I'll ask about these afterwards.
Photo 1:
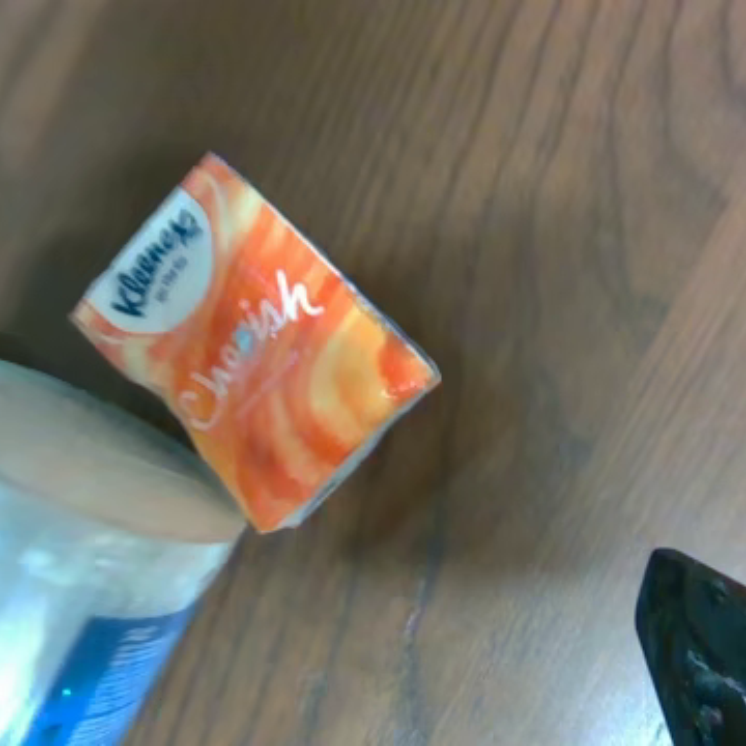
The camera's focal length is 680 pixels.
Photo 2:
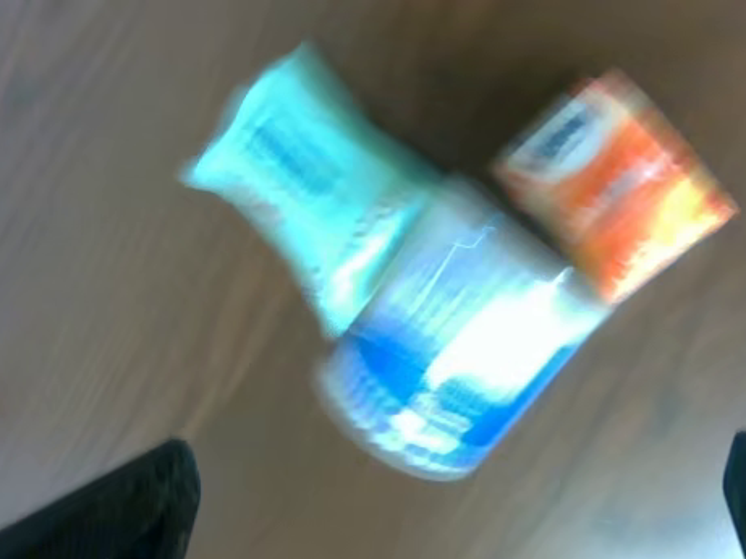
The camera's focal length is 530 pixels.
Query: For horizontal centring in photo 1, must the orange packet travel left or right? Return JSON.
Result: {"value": "right"}
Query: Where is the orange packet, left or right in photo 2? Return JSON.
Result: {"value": "right"}
